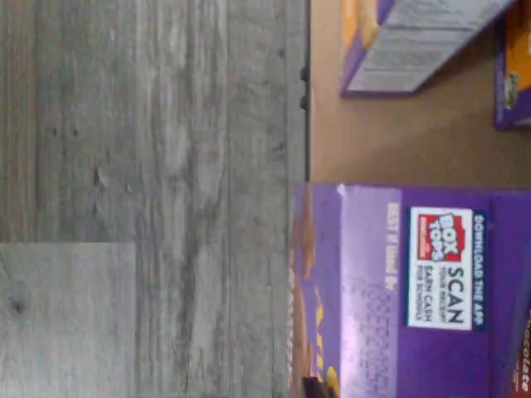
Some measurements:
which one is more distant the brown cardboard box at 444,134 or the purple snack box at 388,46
The farther one is the brown cardboard box.
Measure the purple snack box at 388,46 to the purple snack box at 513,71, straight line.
Around 12.0 cm, point to point.
